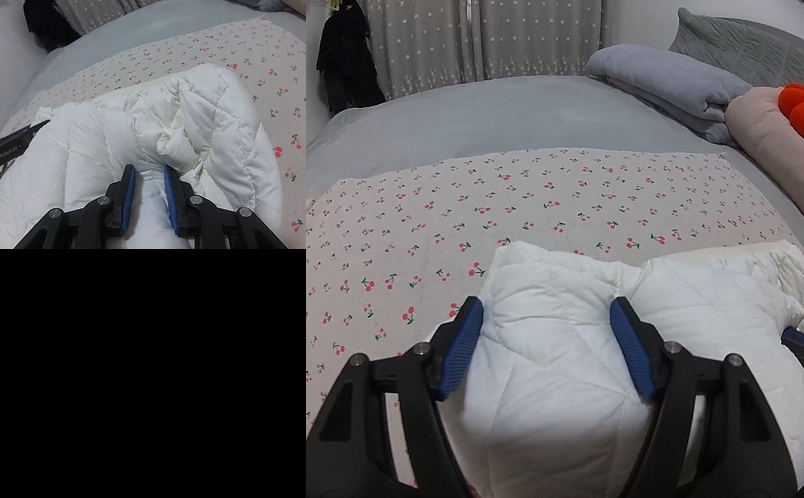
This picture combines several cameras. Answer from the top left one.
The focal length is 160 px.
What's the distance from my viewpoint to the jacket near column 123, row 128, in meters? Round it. 0.12 m.
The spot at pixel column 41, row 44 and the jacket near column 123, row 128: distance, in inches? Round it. 98 in.
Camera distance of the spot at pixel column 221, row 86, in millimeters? 107 mm.
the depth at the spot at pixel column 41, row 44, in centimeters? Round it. 170 cm.
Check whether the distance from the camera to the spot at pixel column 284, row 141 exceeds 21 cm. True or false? False.
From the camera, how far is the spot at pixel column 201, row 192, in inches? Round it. 4 in.
